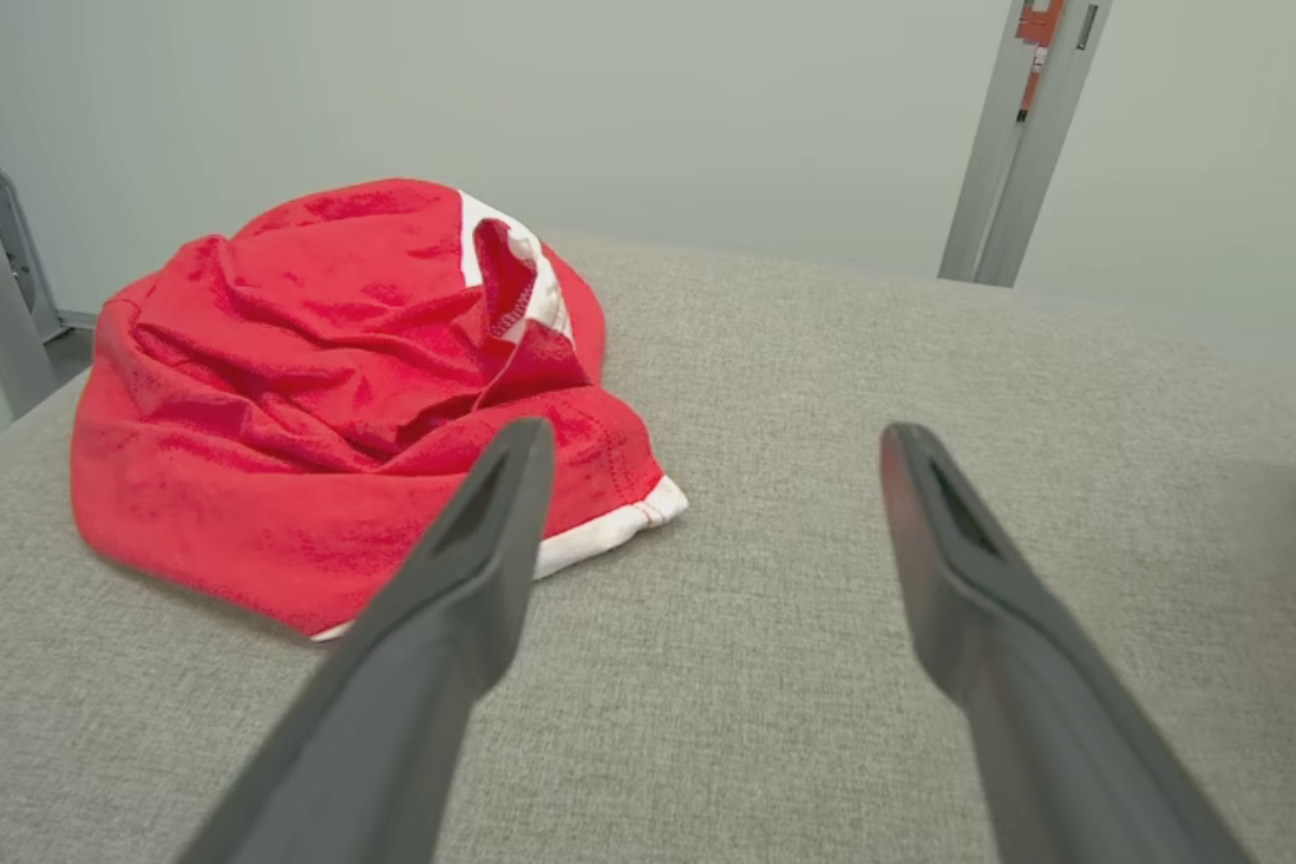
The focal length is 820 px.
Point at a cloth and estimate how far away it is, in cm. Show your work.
Pixel: (337, 344)
Edges: (79, 527), (601, 313)
Apparent size = √((601 − 79)² + (527 − 313)²) = 564 px
Actual size ≈ 20.5 cm
Distance = focal length × actual size ÷ apparent size = 820 × 20.5 ÷ 564 = 29.8 cm
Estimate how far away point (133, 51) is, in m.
0.744
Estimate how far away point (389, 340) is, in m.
0.305
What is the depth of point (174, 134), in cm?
78.5
